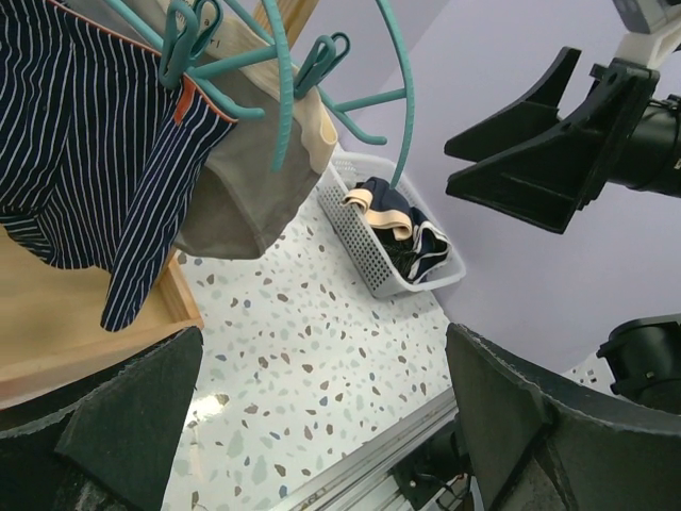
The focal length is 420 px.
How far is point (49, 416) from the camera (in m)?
0.072
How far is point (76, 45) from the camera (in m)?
0.238
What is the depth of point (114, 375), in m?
0.095
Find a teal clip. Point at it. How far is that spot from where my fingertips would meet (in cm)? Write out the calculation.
Where the fingertips would meet: pixel (324, 327), depth ≈ 14.8 cm
Teal clip: pixel (325, 58), depth ≈ 29.1 cm
Forward = object depth - fingertip depth = 29.1 - 14.8 = 14.3 cm
Right of the fingertips ≈ -0.8 cm
Down from the fingertips ≈ -16.6 cm
Straight-line distance = √(forward² + right² + down²) = √(14.3² + (-0.8)² + (-16.6)²) = 21.9 cm
